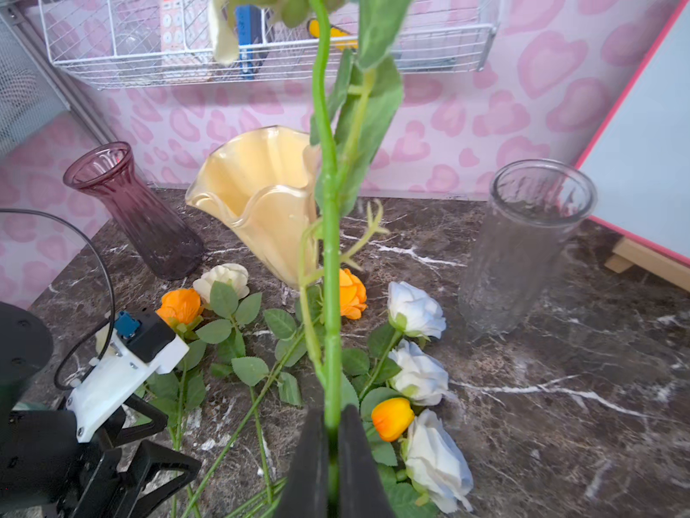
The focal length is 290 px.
When you look at this picture and think about how far things are from the camera, which would you say is nearer, the surface at (24, 48) or the surface at (424, 374)?
The surface at (424, 374)
ok so the surface at (504, 365) and the surface at (524, 288), which one is further away from the camera in this shot
The surface at (504, 365)
The surface at (204, 135) and the surface at (196, 292): which of them is farther from the lens?
The surface at (204, 135)
